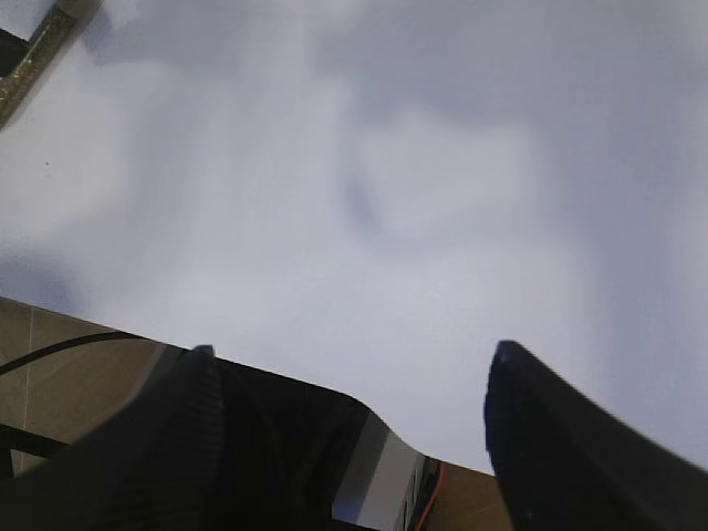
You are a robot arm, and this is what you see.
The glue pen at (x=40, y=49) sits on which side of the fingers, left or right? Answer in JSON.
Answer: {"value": "left"}
